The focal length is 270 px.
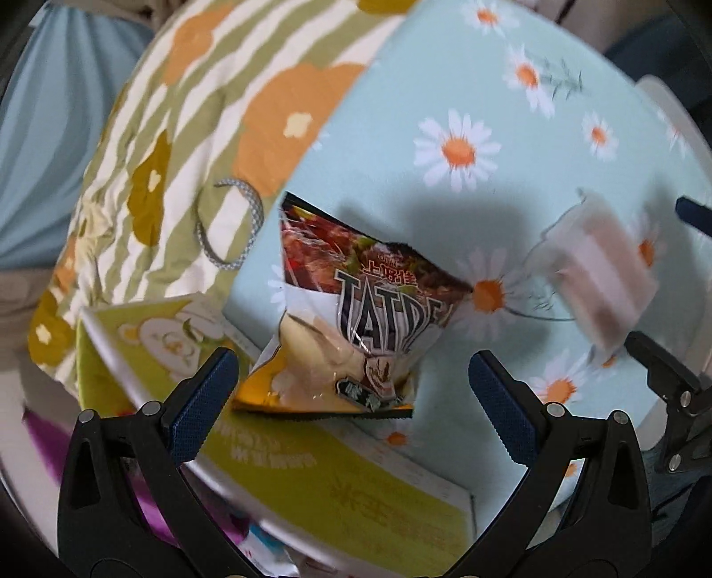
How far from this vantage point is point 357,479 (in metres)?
0.133

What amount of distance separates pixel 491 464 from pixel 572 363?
0.107m

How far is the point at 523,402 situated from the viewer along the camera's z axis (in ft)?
0.217

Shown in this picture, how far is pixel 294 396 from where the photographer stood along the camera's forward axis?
0.428ft

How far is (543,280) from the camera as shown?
15.2 cm

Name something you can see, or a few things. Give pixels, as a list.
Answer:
- chip bag (356, 320)

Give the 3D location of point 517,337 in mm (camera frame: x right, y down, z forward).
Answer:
(112, 43, 160)

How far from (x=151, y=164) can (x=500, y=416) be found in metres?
0.707

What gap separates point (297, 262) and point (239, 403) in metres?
0.084

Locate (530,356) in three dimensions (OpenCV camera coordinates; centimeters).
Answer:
(12.4, 5.8, 15.8)

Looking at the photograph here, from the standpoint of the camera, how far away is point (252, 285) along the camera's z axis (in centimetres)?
20.8

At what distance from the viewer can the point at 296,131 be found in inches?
14.51

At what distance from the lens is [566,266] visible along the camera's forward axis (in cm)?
14.2

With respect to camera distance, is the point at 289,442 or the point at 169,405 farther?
the point at 289,442

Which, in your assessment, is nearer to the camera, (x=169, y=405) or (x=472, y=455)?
(x=169, y=405)

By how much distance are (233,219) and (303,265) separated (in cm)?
34.9

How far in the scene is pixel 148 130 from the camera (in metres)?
0.463

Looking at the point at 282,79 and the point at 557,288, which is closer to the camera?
the point at 557,288
